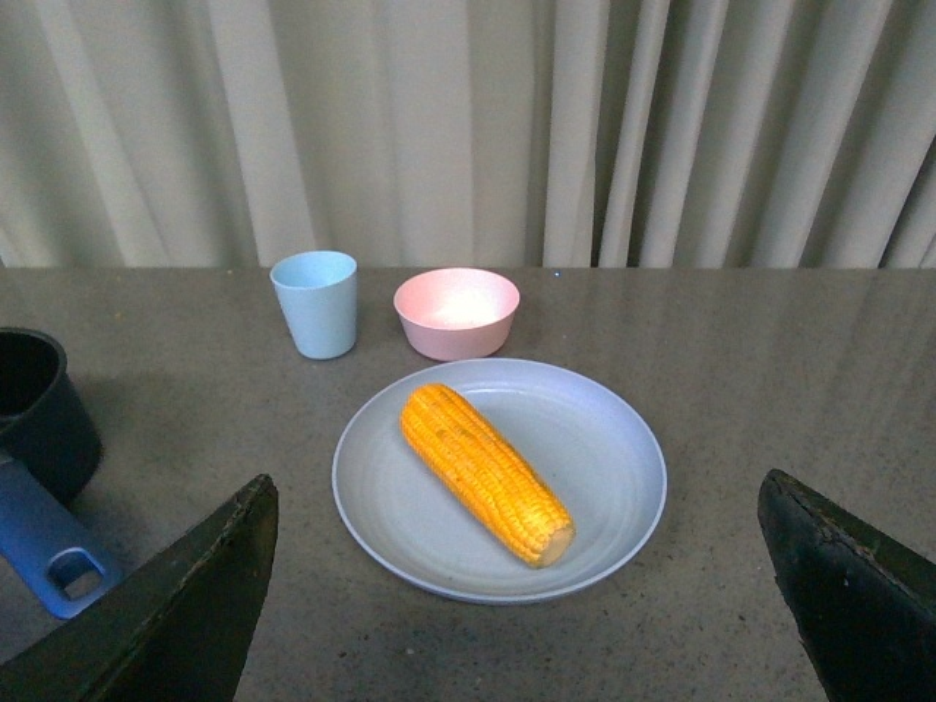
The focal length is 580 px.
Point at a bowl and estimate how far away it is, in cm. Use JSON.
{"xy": [457, 310], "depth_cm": 60.1}
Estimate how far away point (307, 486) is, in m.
0.42
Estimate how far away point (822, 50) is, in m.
0.59
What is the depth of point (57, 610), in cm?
24.5
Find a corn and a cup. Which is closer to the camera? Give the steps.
Corn: pixel (459, 445), depth: about 38.3 cm
Cup: pixel (319, 310), depth: about 51.1 cm
Compare the depths: 38.3 < 51.1
Answer: corn
